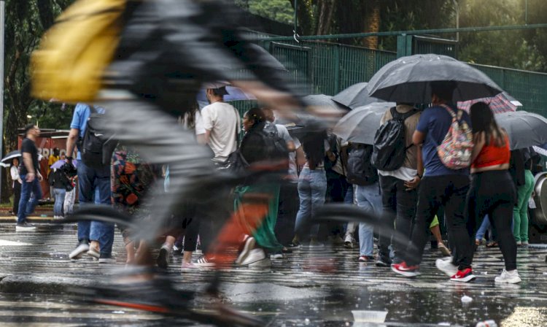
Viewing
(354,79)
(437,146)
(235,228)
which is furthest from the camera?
(354,79)

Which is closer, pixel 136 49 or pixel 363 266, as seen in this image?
pixel 136 49

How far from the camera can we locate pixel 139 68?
9.59 feet

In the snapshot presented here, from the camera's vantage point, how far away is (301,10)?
24.5 metres

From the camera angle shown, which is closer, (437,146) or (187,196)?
(187,196)

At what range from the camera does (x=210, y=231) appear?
323 cm

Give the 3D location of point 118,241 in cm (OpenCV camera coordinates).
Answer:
(-54, 27, 351)

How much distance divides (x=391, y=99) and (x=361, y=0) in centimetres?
1590

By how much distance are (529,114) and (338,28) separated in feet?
40.5

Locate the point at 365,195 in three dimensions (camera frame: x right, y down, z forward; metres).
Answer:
(1.01, 0.36, 11.09)

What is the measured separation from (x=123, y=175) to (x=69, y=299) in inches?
30.2

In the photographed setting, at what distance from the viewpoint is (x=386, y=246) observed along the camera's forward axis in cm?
374

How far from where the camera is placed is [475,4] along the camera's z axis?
3541cm

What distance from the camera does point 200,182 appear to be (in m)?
2.71

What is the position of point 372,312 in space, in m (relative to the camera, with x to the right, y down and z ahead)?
(0.46, 0.70, 4.75)

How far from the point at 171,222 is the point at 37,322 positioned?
4.81 ft

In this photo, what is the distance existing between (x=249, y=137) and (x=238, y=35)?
1.42 metres

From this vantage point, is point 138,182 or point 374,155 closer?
point 138,182

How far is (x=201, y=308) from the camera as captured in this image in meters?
3.01

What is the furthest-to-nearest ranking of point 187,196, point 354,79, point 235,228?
point 354,79
point 235,228
point 187,196

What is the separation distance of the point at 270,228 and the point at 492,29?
1044cm

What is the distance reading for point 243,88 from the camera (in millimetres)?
3189

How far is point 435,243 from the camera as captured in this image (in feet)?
46.4
